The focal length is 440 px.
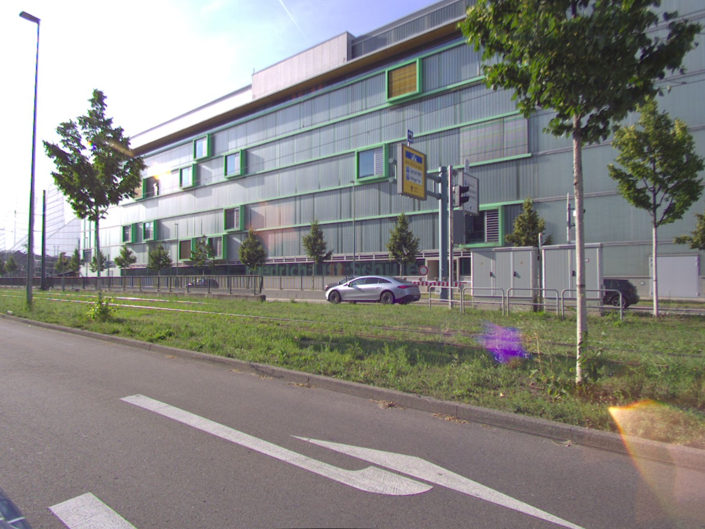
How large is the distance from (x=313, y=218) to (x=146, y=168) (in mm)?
37128

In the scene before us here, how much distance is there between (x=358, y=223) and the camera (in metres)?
46.2

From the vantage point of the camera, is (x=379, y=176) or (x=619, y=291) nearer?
(x=619, y=291)

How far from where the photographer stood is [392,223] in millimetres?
43672

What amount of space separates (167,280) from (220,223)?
3399cm

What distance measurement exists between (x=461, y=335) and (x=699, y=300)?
26082 millimetres

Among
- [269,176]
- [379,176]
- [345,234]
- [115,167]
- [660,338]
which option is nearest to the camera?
[660,338]

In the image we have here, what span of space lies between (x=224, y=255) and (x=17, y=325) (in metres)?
47.7

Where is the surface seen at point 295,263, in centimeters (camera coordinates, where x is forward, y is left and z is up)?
(5166, 672, 11)

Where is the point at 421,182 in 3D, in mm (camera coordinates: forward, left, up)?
(22273, -3410, 4018)

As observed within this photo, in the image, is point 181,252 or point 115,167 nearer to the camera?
point 115,167

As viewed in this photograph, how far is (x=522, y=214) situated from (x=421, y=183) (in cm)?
1715

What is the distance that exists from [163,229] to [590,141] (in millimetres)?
72879

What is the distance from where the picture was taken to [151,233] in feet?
231

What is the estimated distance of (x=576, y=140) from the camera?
5.00 metres

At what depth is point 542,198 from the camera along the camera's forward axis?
35394 millimetres

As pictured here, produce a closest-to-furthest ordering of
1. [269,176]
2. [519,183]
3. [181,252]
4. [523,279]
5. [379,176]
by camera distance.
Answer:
[523,279] < [519,183] < [379,176] < [269,176] < [181,252]

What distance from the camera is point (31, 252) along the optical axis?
1471cm

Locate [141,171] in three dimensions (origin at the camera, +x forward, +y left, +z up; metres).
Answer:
(12.88, 6.35, 2.73)

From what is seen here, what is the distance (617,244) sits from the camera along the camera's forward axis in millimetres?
32401

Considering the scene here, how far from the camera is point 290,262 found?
52.2m

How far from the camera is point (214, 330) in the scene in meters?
10.4
